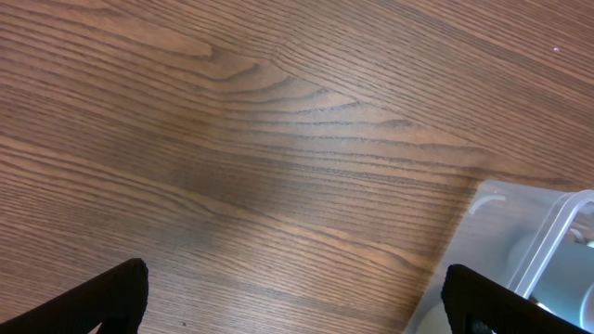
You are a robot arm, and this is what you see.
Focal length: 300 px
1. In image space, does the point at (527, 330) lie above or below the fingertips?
Below.
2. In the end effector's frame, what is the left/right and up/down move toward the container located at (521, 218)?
23cm to the right; 11cm down.
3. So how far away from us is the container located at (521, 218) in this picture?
About 31cm.
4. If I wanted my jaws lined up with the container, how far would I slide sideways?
23cm to the right.
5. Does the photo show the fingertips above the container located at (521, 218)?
No.
